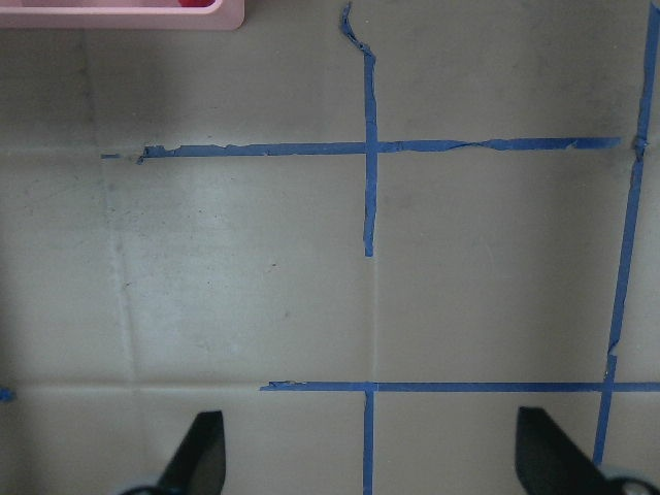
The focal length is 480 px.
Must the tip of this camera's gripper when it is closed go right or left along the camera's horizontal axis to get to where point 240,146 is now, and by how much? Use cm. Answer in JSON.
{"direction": "left", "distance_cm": 9.5}

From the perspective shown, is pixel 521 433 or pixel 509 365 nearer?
pixel 521 433

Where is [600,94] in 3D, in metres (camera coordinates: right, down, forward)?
(0.232, -0.132, 0.413)

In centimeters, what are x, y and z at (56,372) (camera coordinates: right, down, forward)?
(-28.9, 13.1, 50.2)

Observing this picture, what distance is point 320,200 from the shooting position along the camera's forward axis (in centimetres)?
44.6

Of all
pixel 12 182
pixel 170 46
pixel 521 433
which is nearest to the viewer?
pixel 521 433

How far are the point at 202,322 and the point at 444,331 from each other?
24.1 centimetres

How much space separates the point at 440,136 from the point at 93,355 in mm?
408

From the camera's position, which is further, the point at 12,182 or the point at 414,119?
the point at 12,182

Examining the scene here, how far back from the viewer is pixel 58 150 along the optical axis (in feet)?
1.461

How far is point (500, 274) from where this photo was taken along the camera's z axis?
0.455 m

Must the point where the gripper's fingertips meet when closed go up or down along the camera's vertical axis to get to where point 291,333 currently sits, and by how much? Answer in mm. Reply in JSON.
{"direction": "down", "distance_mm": 28}

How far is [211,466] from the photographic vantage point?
5.15 inches

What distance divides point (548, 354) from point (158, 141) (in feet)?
1.393

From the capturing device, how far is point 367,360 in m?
0.483

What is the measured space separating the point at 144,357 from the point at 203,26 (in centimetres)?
32.3

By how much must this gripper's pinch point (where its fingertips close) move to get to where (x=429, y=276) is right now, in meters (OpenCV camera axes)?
(0.081, -0.030, 0.299)

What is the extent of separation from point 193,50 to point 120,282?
0.232 meters

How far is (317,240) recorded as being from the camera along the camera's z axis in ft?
1.494

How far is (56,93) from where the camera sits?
433mm

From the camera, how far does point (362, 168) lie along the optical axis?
17.22 inches

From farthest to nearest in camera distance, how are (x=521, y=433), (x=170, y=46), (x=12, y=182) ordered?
(x=12, y=182)
(x=170, y=46)
(x=521, y=433)

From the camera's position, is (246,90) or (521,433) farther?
(246,90)

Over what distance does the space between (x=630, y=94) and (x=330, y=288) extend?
31.6 cm

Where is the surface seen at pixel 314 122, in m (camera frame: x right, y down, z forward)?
(-0.016, -0.112, 0.429)

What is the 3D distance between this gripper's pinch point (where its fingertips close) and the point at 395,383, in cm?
34.1

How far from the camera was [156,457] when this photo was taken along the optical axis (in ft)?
1.710
